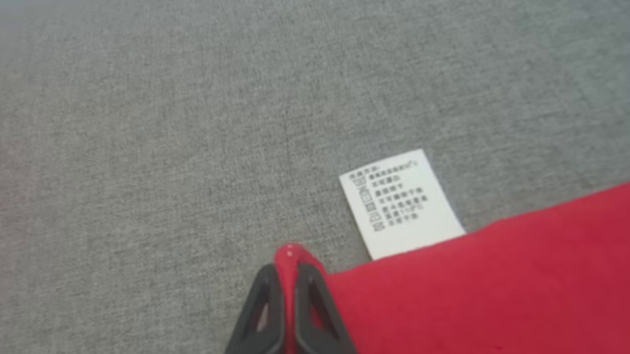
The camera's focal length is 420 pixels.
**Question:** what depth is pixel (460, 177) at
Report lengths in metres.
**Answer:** About 0.122 metres from the camera.

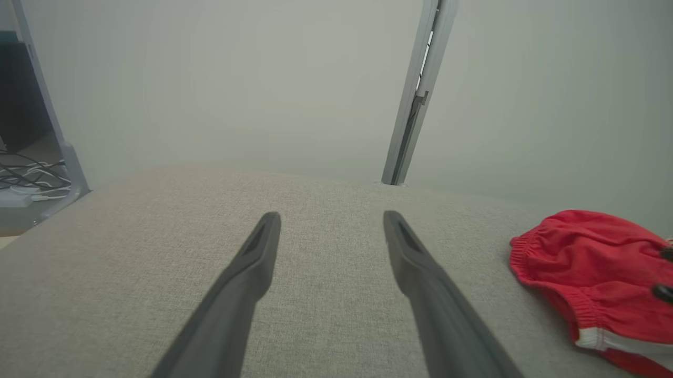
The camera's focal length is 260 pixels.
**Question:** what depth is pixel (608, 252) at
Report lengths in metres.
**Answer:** About 0.213 metres from the camera.

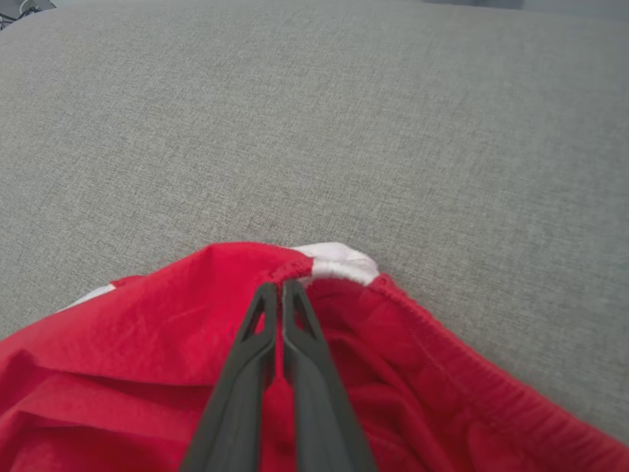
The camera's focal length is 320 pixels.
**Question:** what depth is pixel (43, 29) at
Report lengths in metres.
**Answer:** About 0.302 metres from the camera.

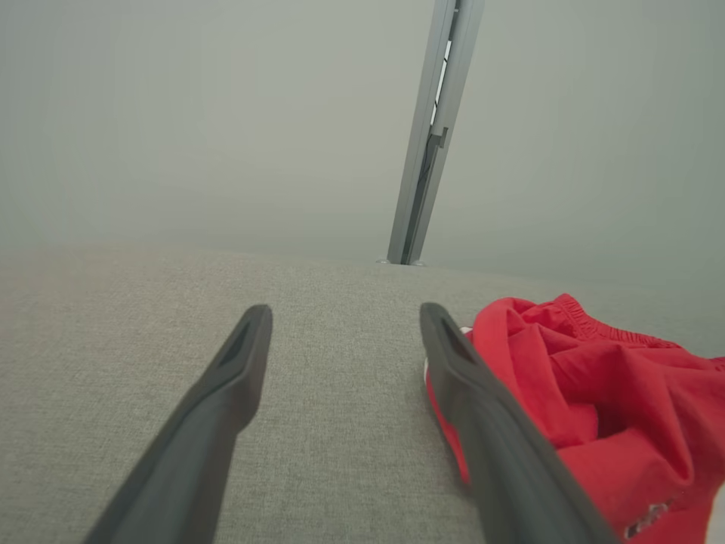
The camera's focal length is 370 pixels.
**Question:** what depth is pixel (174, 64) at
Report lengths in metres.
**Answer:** About 0.581 metres from the camera.

